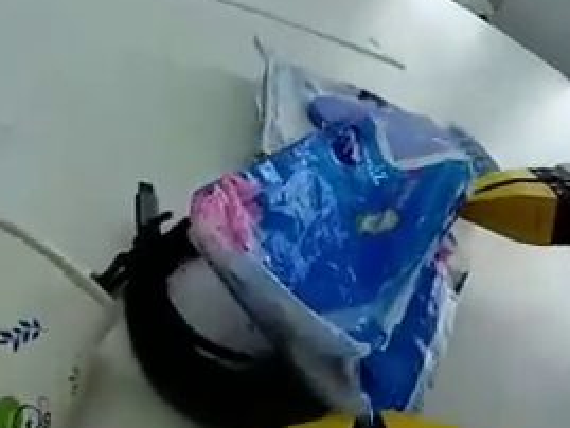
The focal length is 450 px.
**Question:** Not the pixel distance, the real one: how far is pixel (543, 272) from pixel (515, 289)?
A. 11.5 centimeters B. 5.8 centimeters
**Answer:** B.

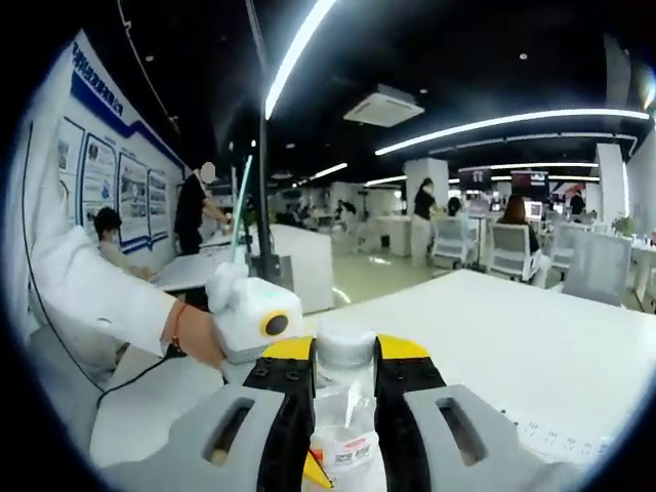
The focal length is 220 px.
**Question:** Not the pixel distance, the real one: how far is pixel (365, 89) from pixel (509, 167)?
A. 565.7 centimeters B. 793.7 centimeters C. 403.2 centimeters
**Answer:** C.

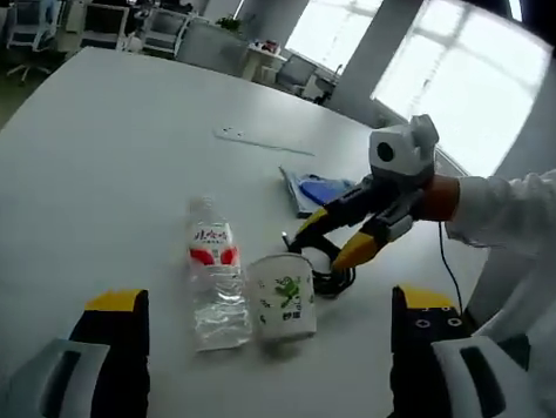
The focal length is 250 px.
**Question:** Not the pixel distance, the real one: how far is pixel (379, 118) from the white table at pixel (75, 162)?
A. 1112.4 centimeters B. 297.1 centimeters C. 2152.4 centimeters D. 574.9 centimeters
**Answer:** B.

